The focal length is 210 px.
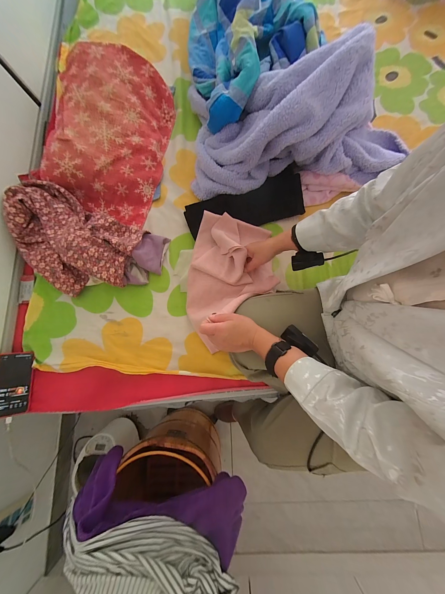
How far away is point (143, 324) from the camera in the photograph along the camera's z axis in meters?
0.60

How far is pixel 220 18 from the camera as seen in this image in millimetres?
710

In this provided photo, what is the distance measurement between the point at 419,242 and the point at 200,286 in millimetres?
458

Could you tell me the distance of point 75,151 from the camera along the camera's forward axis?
24.35 inches

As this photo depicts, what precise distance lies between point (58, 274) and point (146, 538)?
2.203ft

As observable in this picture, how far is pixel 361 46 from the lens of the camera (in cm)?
48.2

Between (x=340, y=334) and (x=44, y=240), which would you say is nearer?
(x=340, y=334)

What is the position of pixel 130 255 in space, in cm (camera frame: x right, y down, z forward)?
(-25.7, -11.6, 59.7)

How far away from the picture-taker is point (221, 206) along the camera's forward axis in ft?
2.20

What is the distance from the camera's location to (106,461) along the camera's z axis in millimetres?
598

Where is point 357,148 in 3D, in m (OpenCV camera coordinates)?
(0.368, -0.403, 0.584)

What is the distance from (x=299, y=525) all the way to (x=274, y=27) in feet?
6.04

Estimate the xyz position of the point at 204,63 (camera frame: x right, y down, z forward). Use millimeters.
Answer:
(-60, -772, 709)

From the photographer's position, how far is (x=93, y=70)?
2.188 feet

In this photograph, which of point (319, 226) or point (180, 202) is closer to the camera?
point (319, 226)

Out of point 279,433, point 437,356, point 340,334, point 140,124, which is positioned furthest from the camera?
point 140,124

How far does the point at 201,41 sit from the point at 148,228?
0.68 meters

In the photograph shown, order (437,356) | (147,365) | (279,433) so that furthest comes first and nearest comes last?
(147,365), (279,433), (437,356)

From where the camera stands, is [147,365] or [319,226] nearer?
[319,226]

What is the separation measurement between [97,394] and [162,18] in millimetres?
1336

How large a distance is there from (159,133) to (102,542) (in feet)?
3.58

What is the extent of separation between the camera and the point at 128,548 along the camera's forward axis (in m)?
0.47

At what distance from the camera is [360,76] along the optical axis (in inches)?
20.07
